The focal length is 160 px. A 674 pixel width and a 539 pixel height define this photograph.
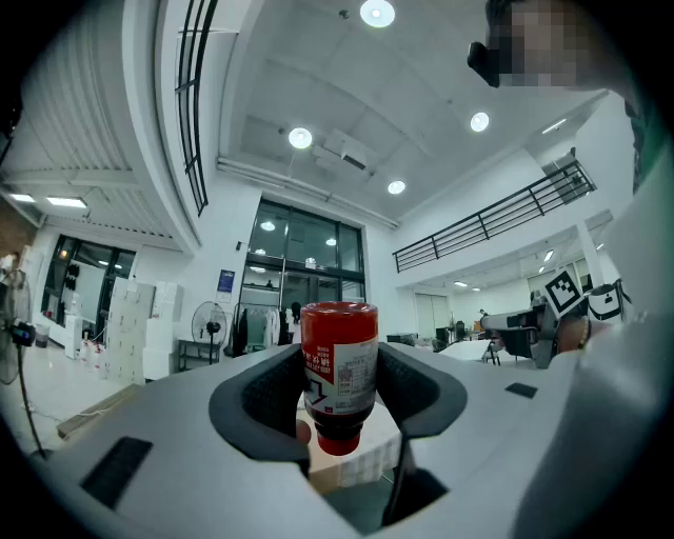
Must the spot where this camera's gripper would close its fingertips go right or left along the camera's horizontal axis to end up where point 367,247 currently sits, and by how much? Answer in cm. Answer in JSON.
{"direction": "right", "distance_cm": 111.7}

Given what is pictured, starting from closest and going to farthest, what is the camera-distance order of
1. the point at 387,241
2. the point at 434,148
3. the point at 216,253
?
the point at 216,253
the point at 434,148
the point at 387,241

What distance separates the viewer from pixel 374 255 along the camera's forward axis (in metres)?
5.862

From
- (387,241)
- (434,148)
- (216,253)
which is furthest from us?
(387,241)

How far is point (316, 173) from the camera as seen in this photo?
16.892ft

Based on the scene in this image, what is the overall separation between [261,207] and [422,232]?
5693 mm

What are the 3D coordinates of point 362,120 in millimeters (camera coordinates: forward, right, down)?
(3539, 741, -4199)

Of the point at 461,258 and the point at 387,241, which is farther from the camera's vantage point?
the point at 387,241

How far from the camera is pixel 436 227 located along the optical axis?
5.066m

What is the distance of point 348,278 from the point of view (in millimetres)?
5342

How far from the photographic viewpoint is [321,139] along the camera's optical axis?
4091 mm

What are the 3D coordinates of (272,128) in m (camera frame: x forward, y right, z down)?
(3.536, -1.859, -4.012)

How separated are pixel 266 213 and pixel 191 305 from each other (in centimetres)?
325.1

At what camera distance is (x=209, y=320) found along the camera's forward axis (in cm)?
214.2

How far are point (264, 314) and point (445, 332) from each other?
23.297ft

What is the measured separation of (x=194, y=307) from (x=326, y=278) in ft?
11.668

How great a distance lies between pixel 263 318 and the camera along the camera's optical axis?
11.347 feet

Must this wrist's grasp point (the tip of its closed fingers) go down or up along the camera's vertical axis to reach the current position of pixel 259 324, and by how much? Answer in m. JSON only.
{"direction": "down", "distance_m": 1.286}

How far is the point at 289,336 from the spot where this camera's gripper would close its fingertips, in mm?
4110

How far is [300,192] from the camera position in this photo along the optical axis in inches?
187.95

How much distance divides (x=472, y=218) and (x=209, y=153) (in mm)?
7331

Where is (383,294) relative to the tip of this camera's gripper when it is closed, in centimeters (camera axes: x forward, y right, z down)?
(542.6, 168.3, 90.4)

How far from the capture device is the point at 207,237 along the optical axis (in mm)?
3073

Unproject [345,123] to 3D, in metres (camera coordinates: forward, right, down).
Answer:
(3.639, 0.264, -4.143)

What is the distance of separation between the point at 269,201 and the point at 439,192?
6313 mm

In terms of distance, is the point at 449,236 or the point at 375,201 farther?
the point at 375,201

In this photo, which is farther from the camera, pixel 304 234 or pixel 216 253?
pixel 304 234
